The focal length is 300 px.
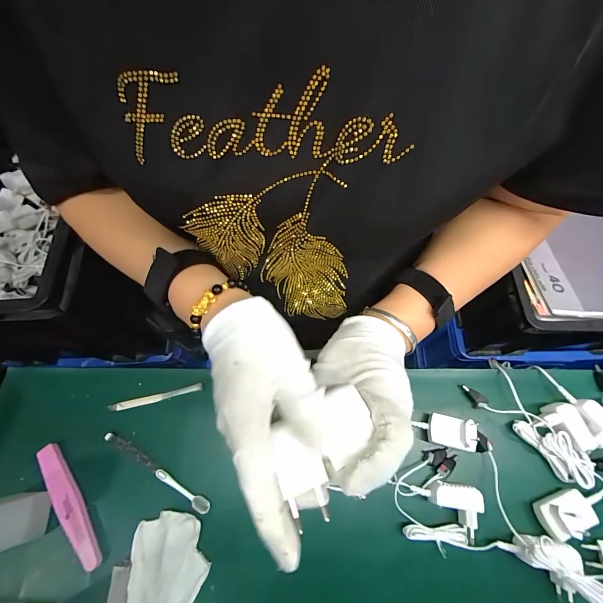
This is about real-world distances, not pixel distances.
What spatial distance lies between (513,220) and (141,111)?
29.9 centimetres

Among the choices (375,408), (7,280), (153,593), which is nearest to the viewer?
(375,408)

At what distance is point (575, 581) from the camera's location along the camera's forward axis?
0.337m

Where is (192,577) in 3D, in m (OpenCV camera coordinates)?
(-0.137, 0.348, 0.381)

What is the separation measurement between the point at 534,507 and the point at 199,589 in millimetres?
441

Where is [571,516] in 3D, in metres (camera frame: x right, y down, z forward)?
(0.325, 0.259, 0.363)

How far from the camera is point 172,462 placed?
43.5 centimetres

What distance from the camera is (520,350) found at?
2.105ft

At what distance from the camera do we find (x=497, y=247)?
0.912ft

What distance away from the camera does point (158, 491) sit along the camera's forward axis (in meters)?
0.421

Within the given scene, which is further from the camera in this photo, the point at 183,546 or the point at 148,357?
the point at 148,357

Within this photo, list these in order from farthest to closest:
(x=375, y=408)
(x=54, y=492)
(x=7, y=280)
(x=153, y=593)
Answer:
(x=7, y=280), (x=54, y=492), (x=153, y=593), (x=375, y=408)

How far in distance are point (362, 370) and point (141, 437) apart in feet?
1.301

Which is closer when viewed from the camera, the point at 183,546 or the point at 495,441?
the point at 183,546

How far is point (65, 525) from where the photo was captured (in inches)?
15.76

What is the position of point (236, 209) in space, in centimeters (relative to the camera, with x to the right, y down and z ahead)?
(-4.0, -5.7, 18.9)

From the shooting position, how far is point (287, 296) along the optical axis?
0.274 meters

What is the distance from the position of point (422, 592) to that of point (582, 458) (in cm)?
27.1

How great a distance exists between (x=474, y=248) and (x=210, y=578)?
1.637 ft

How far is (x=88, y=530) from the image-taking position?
40.0 centimetres

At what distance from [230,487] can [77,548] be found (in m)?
0.203

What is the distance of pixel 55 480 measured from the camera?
0.422 meters

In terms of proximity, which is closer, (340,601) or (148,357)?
(340,601)
